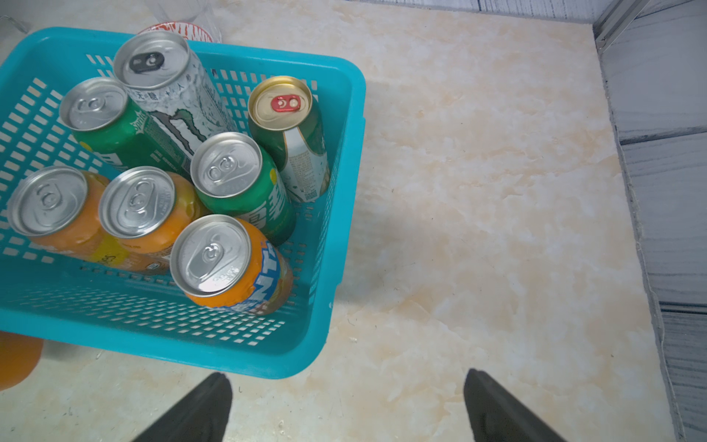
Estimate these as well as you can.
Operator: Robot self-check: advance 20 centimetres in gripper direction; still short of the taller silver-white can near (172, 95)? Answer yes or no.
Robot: No
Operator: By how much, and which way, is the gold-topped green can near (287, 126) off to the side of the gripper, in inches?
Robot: Left by 2.0 inches
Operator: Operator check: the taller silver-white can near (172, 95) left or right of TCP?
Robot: Left
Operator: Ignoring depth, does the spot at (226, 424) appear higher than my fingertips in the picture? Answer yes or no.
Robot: No
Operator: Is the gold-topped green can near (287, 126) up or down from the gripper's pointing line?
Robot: Up
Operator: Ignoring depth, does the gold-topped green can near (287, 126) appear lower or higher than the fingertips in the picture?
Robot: Higher
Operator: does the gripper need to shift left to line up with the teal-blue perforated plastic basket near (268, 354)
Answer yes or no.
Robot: Yes
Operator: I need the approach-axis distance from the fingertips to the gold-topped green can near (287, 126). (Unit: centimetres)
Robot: 15.0 centimetres
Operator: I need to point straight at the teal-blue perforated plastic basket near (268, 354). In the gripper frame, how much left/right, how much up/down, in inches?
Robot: Left by 2.1 inches; down by 1.9 inches
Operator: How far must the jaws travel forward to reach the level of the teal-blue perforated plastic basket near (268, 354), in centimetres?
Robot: 4.7 centimetres
